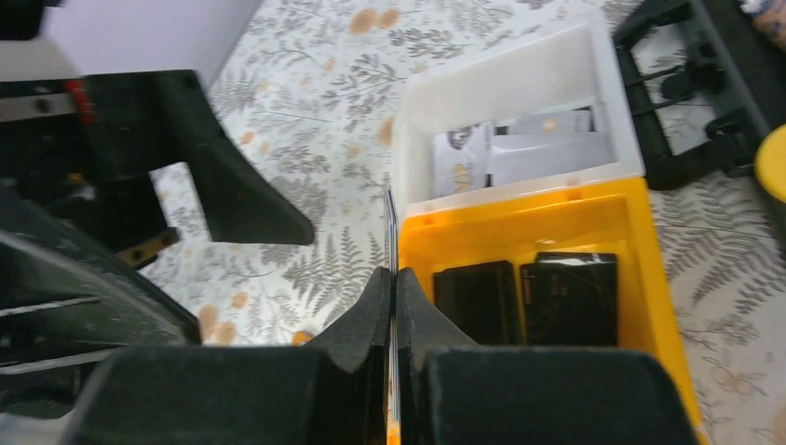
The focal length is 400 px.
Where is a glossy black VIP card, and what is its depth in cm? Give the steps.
Position in the image: (568, 282)
Endpoints: (524, 299), (616, 299)
Size in pixels = 616 - 524 = 92 px
True size ≈ 5.9 cm
Distance = focal length × true size / size in pixels = 400 × 5.9 / 92 = 25.7 cm
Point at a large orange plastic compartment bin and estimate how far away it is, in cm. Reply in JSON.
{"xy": [593, 218], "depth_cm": 23.7}
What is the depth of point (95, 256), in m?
0.14
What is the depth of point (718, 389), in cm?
22.6
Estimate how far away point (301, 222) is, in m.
0.22
